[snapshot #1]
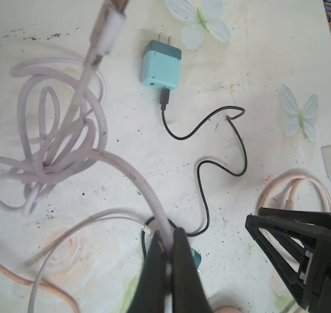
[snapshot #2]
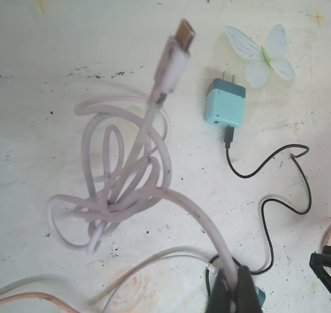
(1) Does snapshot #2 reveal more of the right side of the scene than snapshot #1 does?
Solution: no
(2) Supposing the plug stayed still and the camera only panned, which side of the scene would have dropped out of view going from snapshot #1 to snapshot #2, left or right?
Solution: right
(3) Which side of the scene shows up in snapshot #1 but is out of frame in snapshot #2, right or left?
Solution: right
